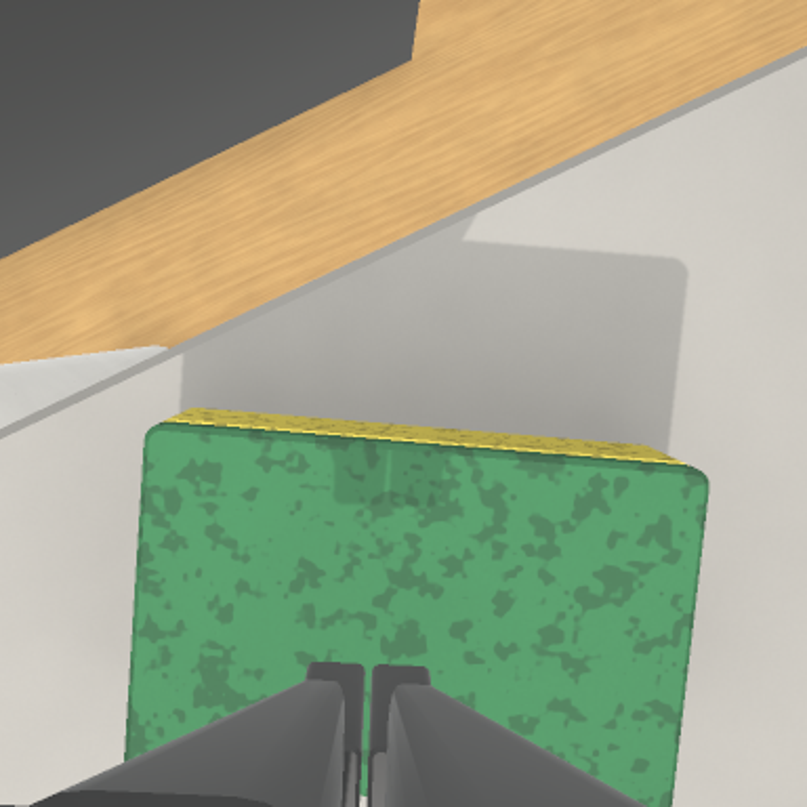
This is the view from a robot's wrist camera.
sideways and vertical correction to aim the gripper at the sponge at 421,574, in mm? 8 right, 11 up
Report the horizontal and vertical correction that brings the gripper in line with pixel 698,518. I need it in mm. 53 right, 20 up
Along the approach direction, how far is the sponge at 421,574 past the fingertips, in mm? 27
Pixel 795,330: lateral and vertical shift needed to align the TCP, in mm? 81 right, 49 up
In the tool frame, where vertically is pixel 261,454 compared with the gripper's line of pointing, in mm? 30 up
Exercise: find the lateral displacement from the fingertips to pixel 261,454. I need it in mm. 17 left
